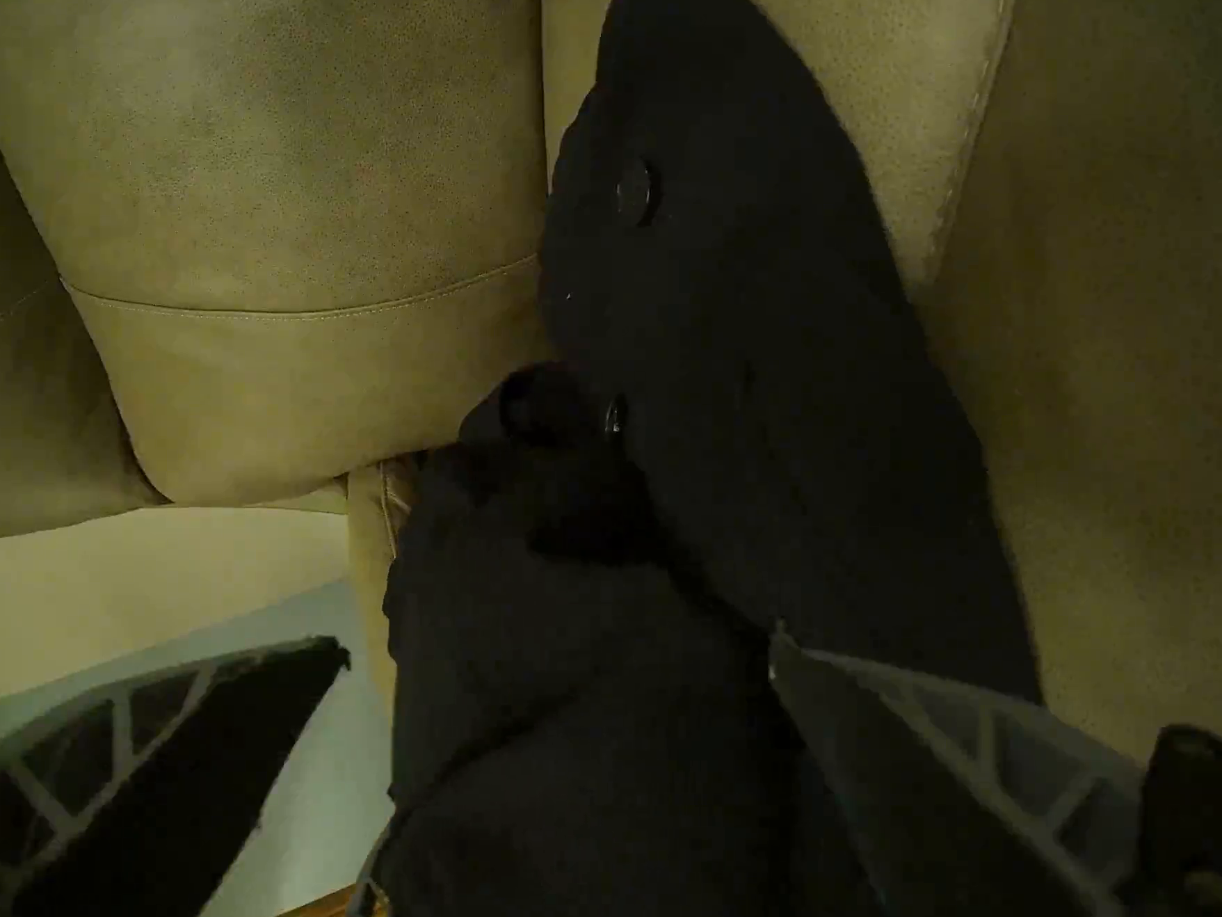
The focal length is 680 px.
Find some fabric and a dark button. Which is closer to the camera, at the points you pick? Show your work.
Fabric: at (250, 19), depth ≈ 30.5 cm
Dark button: at (640, 177), depth ≈ 22.0 cm
Compare the depths: 22.0 < 30.5
Closer to the camera: dark button
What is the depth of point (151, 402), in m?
0.508
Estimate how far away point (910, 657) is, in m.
0.165
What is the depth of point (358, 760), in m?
1.246
